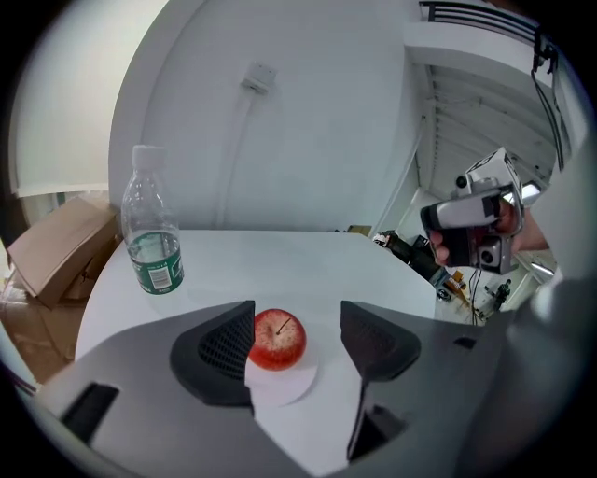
<question>900mm: is the spot at pixel (408, 295) farther than that from the camera? (Y/N)</question>
<answer>N.</answer>
<question>Point to an apple.</question>
<answer>(277, 339)</answer>
<question>Find the distance between the spot at pixel (419, 155) and the camera. Report lengths in millimeters. Tell me briefly.</question>
<answer>About 2133mm from the camera.</answer>
